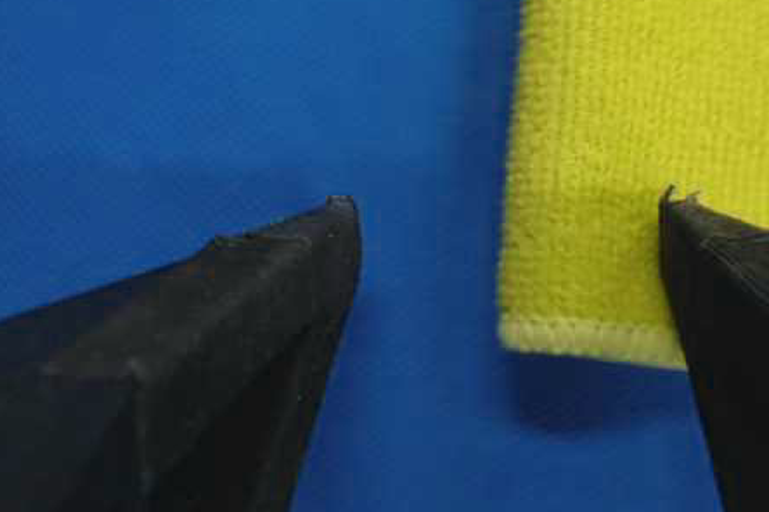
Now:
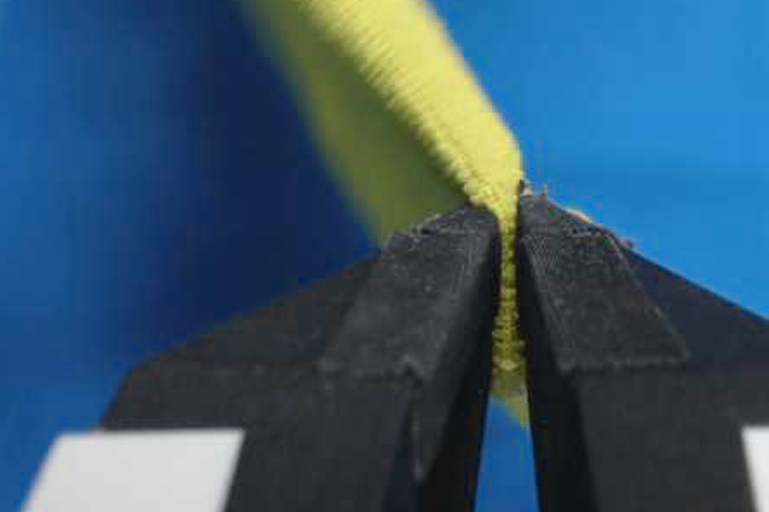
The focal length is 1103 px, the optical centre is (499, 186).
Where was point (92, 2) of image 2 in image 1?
out of view
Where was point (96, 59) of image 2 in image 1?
out of view
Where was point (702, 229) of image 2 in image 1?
out of view
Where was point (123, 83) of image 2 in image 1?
out of view
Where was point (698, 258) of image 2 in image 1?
out of view
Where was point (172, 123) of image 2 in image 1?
out of view
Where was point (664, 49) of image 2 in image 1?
out of view
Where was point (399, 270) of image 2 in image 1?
on the gripper
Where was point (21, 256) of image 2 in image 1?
out of view
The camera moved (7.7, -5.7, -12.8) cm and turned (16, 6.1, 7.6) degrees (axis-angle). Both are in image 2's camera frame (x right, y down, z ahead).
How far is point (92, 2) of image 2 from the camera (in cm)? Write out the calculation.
In image 1: out of view, so can't triangulate
Depth by eye ≈ 31.1 cm
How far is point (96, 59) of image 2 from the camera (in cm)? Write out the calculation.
In image 1: out of view, so can't triangulate
Depth by eye ≈ 30.5 cm
